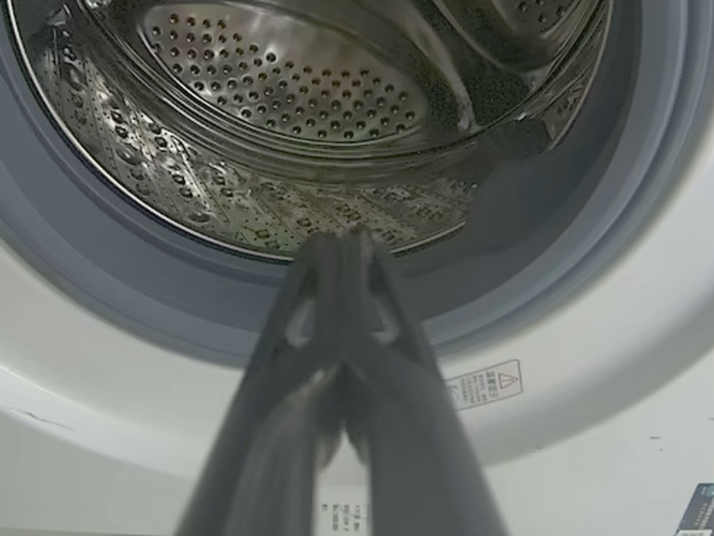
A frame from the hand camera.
**What's the z-distance of the spot at pixel (34,208) from the camera? A rough figure will do. Don't use digits.**
Fourteen inches

**What's the z-distance of the spot at pixel (562,411) from the camera? A rough figure will do. Don't use digits.**
Sixteen inches

**What's the z-distance of the spot at pixel (552,216) from the camera? A rough figure will do. Don't use digits.**
Fourteen inches

**What's the z-distance of the spot at pixel (159,380) from the camera? A rough figure will do. Don't use digits.**
Sixteen inches

**What's the z-distance of the spot at pixel (51,405) from the camera? A rough figure will do. Don't use digits.**
Sixteen inches

**What's the z-distance of the spot at pixel (558,284) from the camera? A rough figure will do. Don't use digits.**
Fourteen inches

**Estimate the distance between the camera and the spot at pixel (362,121). A rough figure will do. Don't use digits.**
Twenty-nine inches

**Measure how far the spot at pixel (159,380) and the spot at pixel (362,121) are from each other. A rough figure will do. Don't use digits.**
Sixteen inches

